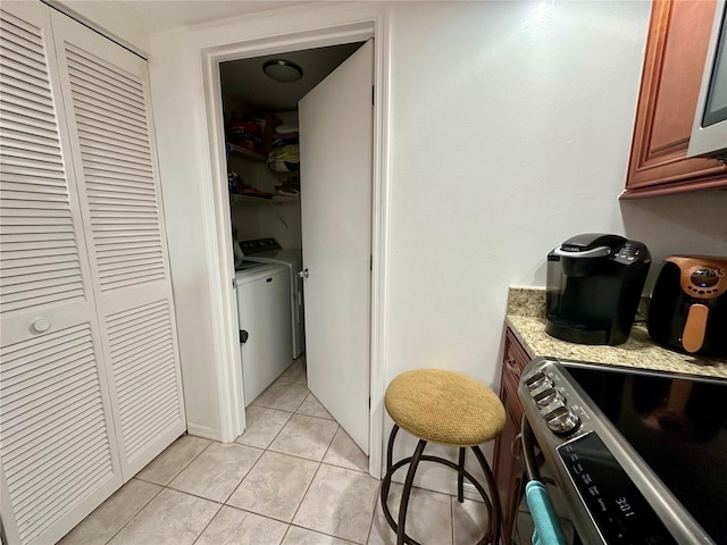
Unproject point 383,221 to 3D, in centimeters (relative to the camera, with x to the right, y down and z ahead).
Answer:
(9, -22, 122)

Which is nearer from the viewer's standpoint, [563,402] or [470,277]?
[563,402]

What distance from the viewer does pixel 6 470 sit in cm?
94

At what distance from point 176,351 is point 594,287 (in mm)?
1966

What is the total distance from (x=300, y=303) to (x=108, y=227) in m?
1.48

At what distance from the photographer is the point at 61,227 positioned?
1071 millimetres

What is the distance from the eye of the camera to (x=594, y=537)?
371 mm

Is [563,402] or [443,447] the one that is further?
[443,447]

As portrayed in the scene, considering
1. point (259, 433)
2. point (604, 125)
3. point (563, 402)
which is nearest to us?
point (563, 402)

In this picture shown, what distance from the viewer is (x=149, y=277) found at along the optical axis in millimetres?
1431

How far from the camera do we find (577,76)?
101cm

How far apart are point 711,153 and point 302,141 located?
5.54ft

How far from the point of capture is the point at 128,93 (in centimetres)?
130

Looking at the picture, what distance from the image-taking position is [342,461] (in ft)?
5.04

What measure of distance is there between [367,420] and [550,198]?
137 cm

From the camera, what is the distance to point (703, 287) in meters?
0.78

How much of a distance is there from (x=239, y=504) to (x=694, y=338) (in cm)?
180

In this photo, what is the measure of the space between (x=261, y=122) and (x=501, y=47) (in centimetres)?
198

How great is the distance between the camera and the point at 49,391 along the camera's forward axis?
105cm

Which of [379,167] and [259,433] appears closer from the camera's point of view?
[379,167]

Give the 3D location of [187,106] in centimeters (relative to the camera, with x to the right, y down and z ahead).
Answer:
(-85, -80, 136)

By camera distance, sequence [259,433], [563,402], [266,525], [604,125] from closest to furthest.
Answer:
1. [563,402]
2. [604,125]
3. [266,525]
4. [259,433]

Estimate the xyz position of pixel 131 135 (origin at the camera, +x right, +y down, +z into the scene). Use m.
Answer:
(-1.09, -0.64, 1.32)
